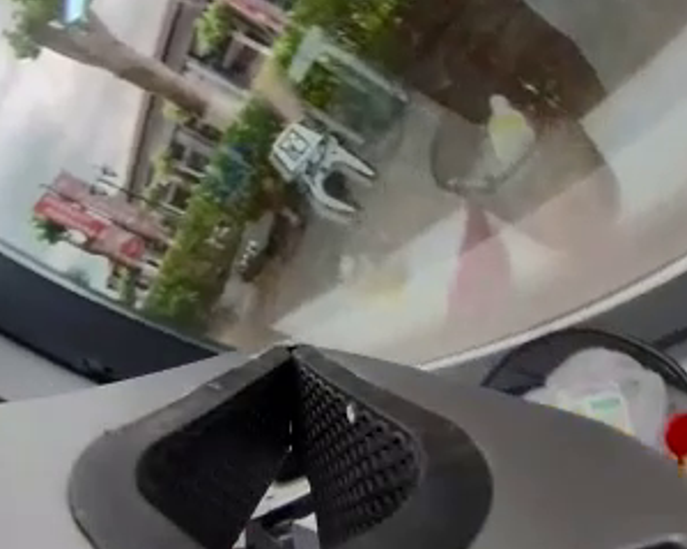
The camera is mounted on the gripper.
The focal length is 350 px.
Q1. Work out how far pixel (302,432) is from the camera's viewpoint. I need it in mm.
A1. The camera is 113 millimetres from pixel (302,432).

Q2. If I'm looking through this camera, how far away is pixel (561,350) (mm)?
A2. 468 millimetres.

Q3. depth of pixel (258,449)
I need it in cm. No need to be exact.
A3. It's roughly 10 centimetres from the lens.

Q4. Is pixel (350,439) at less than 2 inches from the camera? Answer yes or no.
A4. No.

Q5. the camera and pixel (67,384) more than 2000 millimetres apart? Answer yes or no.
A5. No.

